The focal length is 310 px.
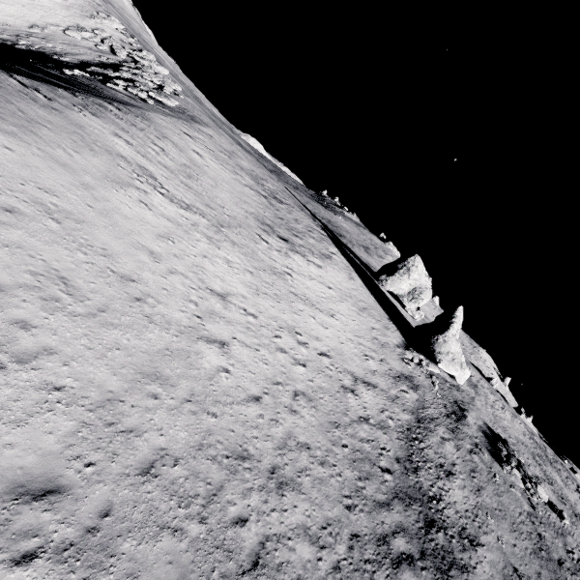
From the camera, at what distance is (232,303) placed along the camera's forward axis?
1632 cm

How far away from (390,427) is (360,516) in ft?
23.2

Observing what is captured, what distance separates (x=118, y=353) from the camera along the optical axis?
32.2ft

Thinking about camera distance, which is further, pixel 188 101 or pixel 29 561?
pixel 188 101

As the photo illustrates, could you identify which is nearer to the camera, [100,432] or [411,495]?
[100,432]

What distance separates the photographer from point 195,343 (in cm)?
1266

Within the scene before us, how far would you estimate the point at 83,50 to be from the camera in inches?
1443

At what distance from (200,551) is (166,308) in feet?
26.5

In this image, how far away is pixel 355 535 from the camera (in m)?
11.9

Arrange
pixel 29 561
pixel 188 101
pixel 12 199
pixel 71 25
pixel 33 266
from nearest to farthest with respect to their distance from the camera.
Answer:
pixel 29 561 → pixel 33 266 → pixel 12 199 → pixel 188 101 → pixel 71 25

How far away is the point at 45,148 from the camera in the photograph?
12.7 meters

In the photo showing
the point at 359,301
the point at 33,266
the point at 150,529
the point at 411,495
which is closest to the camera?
the point at 150,529

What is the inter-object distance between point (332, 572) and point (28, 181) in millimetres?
17004

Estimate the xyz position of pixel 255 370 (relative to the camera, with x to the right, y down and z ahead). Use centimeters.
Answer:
(-157, 374, 1425)

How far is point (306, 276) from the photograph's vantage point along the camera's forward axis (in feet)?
84.7

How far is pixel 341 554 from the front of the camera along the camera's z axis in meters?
10.9

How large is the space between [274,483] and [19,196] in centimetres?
1312

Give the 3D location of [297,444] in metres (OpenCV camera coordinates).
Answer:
(0.32, 6.60, 13.15)

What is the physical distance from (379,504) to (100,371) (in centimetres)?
1303

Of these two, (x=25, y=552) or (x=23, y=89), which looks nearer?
(x=25, y=552)

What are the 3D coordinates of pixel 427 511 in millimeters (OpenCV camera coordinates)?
(7023, 11293, 15514)

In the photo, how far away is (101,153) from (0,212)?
24.4 ft

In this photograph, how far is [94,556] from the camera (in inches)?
249
